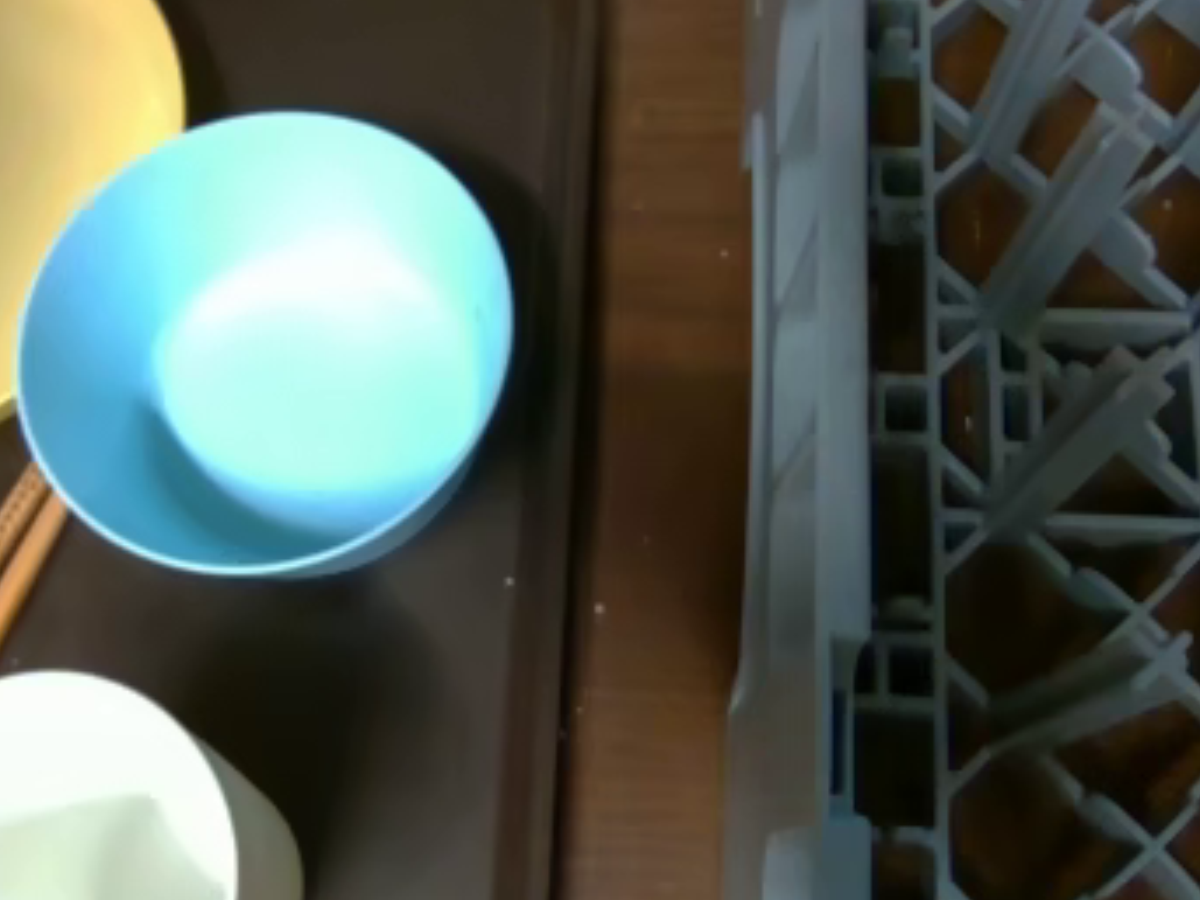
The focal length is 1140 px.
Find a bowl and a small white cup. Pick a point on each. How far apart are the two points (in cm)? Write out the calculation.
Bowl: pixel (267, 320), depth ≈ 31.0 cm
Small white cup: pixel (57, 831), depth ≈ 25.6 cm
Gap across the image ≈ 13.4 cm
Depth gap = 31.0 - 25.6 = 5.4 cm
Distance = sqrt(gap across the image^2 + depth gap^2) = sqrt(13.4^2 + 5.4^2) = 14.4 cm
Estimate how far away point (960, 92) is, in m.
0.31
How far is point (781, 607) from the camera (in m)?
0.22
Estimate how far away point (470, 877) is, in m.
0.28
